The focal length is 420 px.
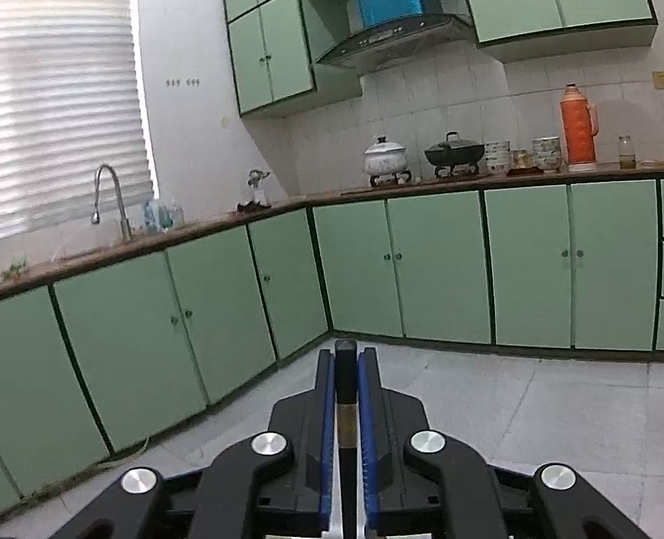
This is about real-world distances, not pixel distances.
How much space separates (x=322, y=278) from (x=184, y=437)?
3.754ft

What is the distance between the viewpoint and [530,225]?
154.9 cm

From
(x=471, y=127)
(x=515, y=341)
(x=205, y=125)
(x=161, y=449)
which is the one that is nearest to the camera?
(x=161, y=449)

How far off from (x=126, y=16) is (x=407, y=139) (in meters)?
1.814

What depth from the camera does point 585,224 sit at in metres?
1.403

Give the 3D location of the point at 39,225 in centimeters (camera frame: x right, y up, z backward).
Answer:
(-135.7, 18.8, -160.8)

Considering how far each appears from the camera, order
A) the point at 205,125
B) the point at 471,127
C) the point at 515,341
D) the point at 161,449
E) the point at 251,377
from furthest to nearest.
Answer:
the point at 205,125 > the point at 471,127 > the point at 251,377 > the point at 515,341 > the point at 161,449

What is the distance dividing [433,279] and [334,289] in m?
0.606

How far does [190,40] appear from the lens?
220.2 centimetres

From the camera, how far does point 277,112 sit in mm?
2628

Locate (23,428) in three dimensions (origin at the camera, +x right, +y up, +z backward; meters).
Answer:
(-1.079, -0.564, -1.104)

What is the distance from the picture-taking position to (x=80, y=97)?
1.724m

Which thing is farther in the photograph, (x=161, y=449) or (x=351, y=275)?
(x=351, y=275)

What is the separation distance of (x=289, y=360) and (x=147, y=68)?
1797mm

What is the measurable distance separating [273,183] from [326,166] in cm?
37.9

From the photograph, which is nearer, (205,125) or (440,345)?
(440,345)

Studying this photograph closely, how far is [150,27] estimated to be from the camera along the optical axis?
77.74 inches

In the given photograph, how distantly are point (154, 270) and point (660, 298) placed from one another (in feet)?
6.495

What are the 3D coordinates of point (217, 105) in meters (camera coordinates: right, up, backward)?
(-0.713, 1.005, -2.401)

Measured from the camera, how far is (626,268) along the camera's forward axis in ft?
4.390

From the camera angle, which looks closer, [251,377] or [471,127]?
[251,377]

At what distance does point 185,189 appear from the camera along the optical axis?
2257 mm

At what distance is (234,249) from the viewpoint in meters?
1.852
